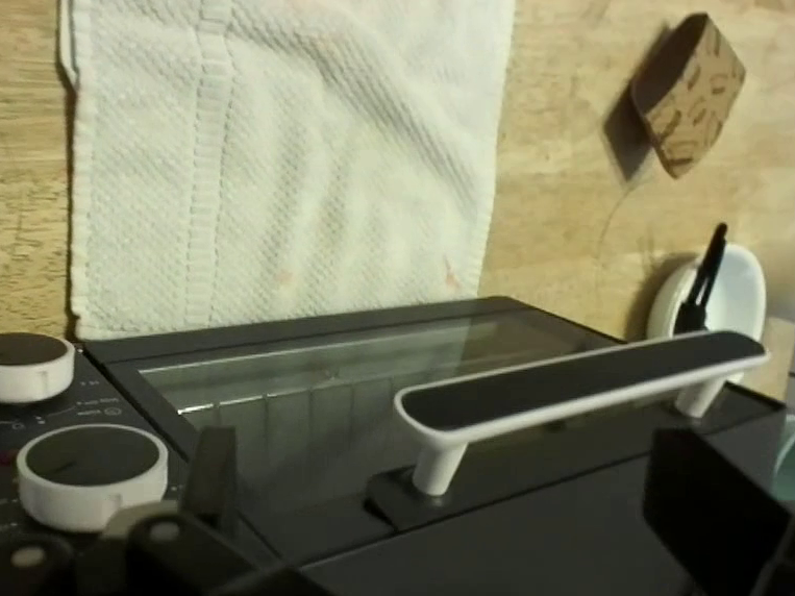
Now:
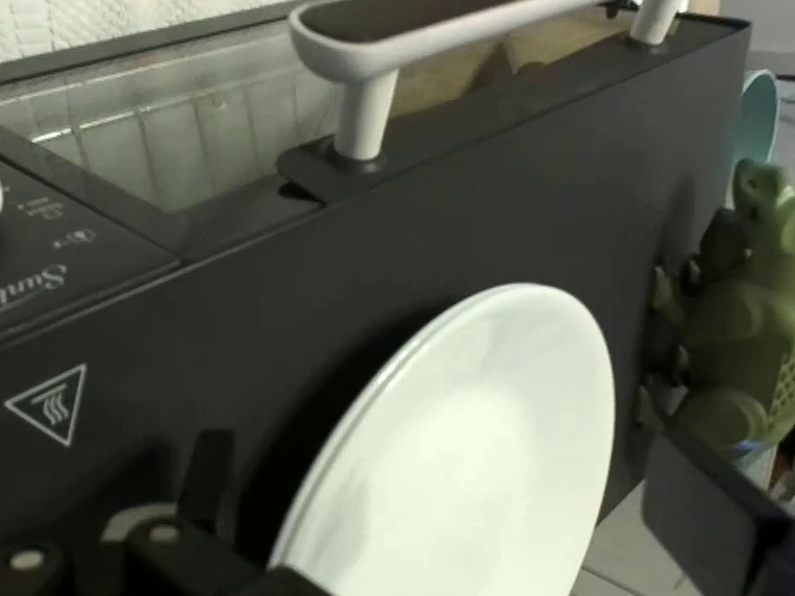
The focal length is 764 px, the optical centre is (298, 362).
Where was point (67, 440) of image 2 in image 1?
out of view
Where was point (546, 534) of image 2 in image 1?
out of view
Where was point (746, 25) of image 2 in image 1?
[781, 406]
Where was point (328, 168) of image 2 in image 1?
[404, 496]
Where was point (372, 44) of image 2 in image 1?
[449, 432]
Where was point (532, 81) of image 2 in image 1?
[584, 439]
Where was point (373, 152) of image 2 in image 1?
[441, 491]
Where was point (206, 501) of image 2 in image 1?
on the gripper
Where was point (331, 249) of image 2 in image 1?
[396, 566]
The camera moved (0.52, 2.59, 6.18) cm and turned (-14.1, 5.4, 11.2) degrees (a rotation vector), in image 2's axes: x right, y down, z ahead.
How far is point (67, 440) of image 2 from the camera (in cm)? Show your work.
Same point in image 1: out of view, so can't triangulate
Depth by eye ≈ 14.9 cm
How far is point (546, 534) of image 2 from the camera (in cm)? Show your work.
Same point in image 1: out of view, so can't triangulate
Depth by eye ≈ 28.6 cm
